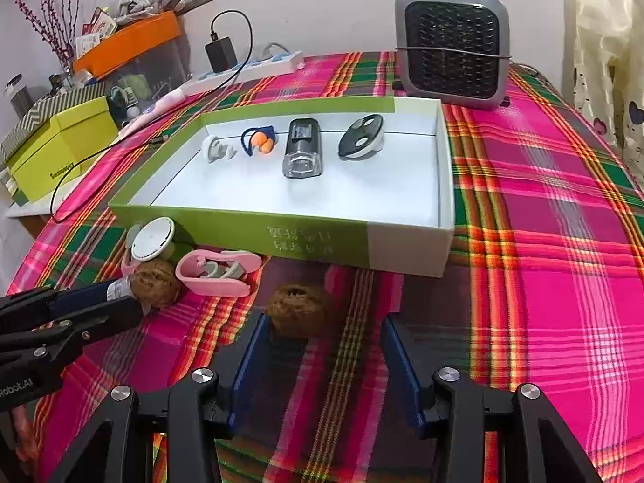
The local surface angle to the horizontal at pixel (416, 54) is 88°.
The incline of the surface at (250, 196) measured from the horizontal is 2°.
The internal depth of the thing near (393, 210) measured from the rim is 3.6 centimetres.
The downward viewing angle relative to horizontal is 48°.
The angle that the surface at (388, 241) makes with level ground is 90°.
